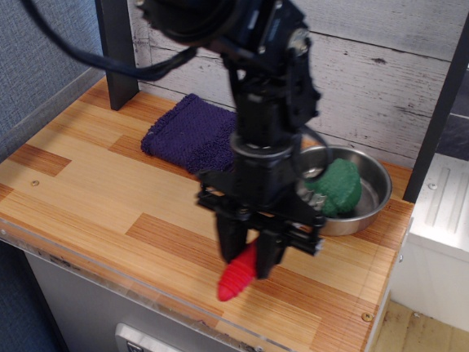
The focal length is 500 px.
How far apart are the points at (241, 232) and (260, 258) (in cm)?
3.1
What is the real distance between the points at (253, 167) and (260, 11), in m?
0.108
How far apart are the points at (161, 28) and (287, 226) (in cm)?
17.5
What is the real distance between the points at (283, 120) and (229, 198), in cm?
8.0
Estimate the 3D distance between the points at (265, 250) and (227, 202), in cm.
4.4
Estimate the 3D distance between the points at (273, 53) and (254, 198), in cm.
11.0
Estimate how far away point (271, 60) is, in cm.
25.6
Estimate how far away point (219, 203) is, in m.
0.360
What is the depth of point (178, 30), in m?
0.210
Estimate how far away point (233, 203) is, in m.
0.362
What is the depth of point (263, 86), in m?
0.299
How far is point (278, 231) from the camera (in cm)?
33.7
